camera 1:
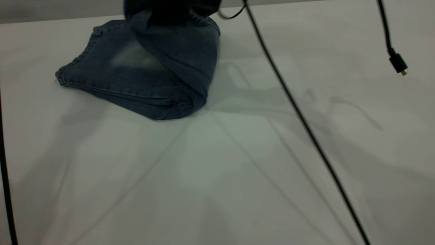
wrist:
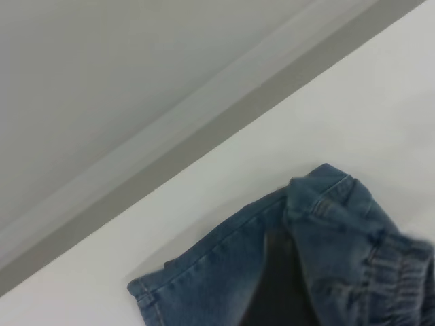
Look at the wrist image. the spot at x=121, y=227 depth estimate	48.6 cm
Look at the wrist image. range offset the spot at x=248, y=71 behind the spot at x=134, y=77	11.6 cm
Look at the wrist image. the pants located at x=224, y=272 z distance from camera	45.9 cm
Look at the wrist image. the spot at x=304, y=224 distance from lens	45.4 cm
